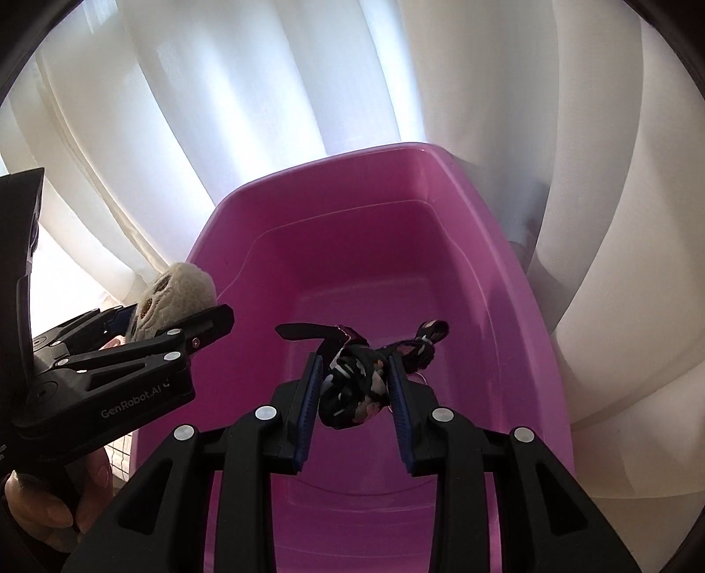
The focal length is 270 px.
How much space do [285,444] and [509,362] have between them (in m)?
0.125

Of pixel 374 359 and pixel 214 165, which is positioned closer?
pixel 374 359

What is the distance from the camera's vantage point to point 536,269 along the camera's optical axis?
14.3 centimetres

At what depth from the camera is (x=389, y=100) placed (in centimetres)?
23.2

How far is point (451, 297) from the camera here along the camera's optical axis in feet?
0.863

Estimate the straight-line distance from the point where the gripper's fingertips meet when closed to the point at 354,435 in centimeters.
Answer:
18.4

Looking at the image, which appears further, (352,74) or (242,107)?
(242,107)

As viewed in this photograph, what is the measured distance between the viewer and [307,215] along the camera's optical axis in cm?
30.9

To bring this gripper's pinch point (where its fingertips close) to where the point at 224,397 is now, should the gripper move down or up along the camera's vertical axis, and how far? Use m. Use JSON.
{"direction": "down", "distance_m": 0.056}

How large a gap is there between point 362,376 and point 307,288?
30.2cm

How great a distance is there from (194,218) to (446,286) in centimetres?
36.0

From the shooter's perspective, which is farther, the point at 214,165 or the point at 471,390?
the point at 214,165

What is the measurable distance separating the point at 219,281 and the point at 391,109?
0.259 m

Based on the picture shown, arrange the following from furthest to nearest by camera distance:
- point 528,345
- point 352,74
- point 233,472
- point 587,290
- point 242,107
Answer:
point 242,107
point 352,74
point 528,345
point 587,290
point 233,472

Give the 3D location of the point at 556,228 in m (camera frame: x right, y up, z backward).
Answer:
(0.110, 0.039, -0.113)

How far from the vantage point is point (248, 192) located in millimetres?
278

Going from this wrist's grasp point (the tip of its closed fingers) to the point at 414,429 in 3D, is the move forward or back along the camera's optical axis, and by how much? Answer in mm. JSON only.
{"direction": "back", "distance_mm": 58}

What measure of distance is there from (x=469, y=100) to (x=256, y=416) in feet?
0.836

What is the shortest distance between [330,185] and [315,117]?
8.7cm

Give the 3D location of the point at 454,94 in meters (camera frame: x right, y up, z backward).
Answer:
(0.085, 0.173, -0.168)

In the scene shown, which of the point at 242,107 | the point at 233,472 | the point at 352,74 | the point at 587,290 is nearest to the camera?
the point at 233,472

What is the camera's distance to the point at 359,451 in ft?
0.864

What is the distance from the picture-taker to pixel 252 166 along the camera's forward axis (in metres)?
0.325

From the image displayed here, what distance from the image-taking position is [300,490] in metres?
0.247

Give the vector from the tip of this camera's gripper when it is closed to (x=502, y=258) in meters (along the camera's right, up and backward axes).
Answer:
(0.084, 0.061, -0.009)

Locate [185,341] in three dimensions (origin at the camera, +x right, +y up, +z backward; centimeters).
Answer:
(-8.1, -2.0, -11.2)

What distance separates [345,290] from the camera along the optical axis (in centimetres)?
39.2
